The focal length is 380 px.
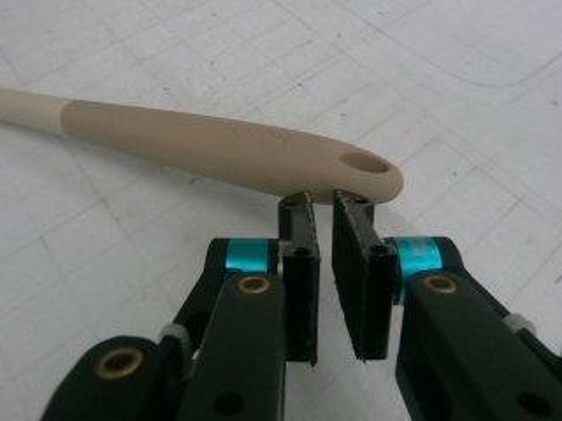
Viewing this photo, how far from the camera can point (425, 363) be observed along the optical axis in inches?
2.64

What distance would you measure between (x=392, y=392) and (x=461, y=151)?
9.5 centimetres

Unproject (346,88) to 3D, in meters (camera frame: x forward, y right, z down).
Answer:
(0.169, 0.029, -0.054)

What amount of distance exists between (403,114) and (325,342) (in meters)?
0.100

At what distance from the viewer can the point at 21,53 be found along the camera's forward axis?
0.181 metres

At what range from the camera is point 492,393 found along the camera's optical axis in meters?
0.048

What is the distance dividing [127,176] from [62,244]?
0.033m

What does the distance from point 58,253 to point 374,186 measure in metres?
0.106

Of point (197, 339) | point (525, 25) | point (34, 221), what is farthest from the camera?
point (525, 25)

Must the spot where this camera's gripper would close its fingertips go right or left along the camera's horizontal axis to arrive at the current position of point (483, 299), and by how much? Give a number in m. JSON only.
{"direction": "right", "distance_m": 0.026}

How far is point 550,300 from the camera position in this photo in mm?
121

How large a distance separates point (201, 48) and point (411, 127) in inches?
4.14

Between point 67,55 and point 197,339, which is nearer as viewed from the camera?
point 197,339

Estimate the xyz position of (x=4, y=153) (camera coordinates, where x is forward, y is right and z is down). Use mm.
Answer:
(151, -110, -23)

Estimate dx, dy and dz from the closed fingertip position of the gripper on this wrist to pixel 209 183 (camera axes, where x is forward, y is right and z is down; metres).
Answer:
(0.031, -0.036, -0.017)

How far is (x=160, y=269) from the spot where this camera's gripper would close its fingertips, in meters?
0.053

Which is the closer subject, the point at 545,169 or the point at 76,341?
the point at 76,341

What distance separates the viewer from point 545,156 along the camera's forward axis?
0.150 metres

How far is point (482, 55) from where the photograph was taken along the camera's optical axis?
0.590ft

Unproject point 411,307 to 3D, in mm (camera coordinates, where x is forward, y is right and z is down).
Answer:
(69, 24, 18)

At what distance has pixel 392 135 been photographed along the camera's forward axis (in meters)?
0.155

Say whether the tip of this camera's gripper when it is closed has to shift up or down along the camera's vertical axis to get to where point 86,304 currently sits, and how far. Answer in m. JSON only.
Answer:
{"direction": "down", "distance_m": 0.023}

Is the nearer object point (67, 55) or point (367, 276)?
point (367, 276)

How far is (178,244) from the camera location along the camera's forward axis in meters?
0.131

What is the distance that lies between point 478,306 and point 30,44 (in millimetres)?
218

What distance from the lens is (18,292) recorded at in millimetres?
122

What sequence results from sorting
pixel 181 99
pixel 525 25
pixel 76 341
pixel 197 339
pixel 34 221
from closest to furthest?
pixel 197 339
pixel 76 341
pixel 34 221
pixel 181 99
pixel 525 25
